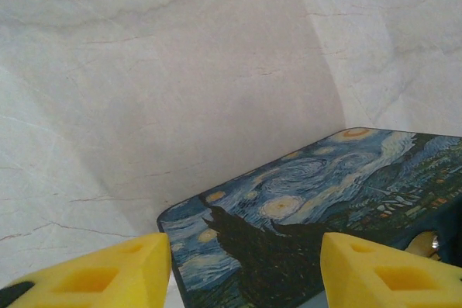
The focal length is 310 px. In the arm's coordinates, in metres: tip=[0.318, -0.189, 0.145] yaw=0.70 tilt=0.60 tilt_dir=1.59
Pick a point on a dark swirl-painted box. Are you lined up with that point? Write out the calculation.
Dark swirl-painted box: pixel (245, 237)
Where the gripper would land if lowered vertically: (172, 185)
Offset right in the image ≈ 0.016 m
Offset up in the image ≈ -0.010 m
Image right, in the arm's axes = (cos(yaw), sin(yaw)) = (cos(0.70), sin(0.70)) = (0.765, 0.644)
Image up, in the arm's axes = (-sin(yaw), cos(yaw)) = (-0.644, 0.765)
Move = offset right * image right + offset up * image up = 0.016 * (0.765, 0.644) + (-0.010) * (-0.644, 0.765) = (0.019, 0.003) m
Target = tip + move = (0.318, -0.189) + (0.019, 0.003) = (0.337, -0.186) m
Distance to move = sqrt(0.019^2 + 0.003^2) = 0.019 m
Lined up (within 0.02 m)? 0.019 < 0.02, so yes
